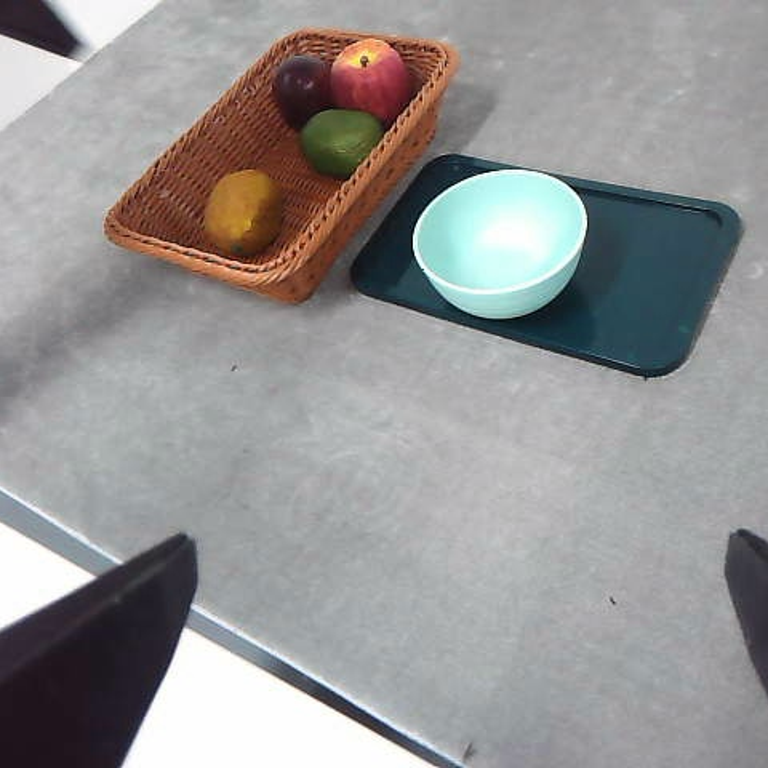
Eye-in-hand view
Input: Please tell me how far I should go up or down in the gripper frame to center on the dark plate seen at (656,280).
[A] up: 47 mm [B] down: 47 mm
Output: [B] down: 47 mm
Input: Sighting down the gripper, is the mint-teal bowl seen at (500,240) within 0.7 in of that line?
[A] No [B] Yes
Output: [A] No
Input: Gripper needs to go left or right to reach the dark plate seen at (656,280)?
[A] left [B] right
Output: [B] right
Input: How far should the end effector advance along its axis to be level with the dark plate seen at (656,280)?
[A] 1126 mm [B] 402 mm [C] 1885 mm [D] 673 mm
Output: [B] 402 mm
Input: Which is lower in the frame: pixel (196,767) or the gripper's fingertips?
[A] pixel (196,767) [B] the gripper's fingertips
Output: [A] pixel (196,767)
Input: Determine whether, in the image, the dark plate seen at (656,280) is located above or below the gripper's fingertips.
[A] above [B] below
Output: [A] above
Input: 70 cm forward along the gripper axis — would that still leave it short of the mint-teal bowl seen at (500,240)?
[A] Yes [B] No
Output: [B] No
